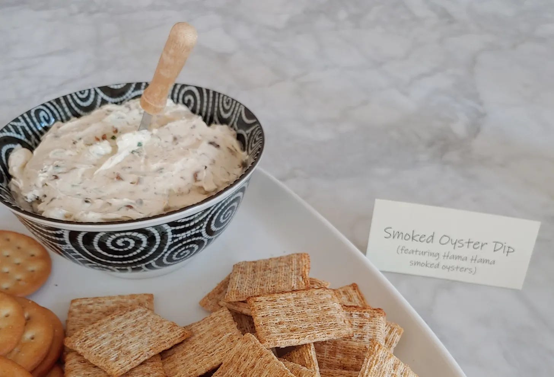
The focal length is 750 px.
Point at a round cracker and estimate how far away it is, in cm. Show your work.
Pixel: (32, 336)
Edges: (28, 370), (37, 304)
Size in the image = sqrt((37 - 28)^2 + (370 - 304)^2) = 67 px
Physical size: about 3.3 cm
Depth = focal length * physical size / size in the image = 750 * 3.3 / 67 = 36.9 cm
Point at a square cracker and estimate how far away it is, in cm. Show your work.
Pixel: (299, 317)
Edges: (252, 317), (346, 317)
Size in the image = 346 - 252 = 94 px
Physical size: about 4.6 cm
Depth = focal length * physical size / size in the image = 750 * 4.6 / 94 = 36.7 cm
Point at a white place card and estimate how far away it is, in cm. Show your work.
Pixel: (450, 244)
Edges: (370, 232), (530, 254)
Size in the image = sqrt((530 - 370)^2 + (254 - 232)^2) = 162 px
Physical size: about 9.0 cm
Depth = focal length * physical size / size in the image = 750 * 9.0 / 162 = 41.7 cm
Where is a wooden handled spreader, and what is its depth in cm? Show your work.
Pixel: (167, 71)
Edges: (140, 128), (188, 24)
Size in the image = sqrt((188 - 140)^2 + (128 - 24)^2) = 115 px
Physical size: about 5.8 cm
Depth = focal length * physical size / size in the image = 750 * 5.8 / 115 = 37.8 cm
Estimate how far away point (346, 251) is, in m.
0.418
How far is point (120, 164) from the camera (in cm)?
38.6
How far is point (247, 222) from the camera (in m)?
0.454
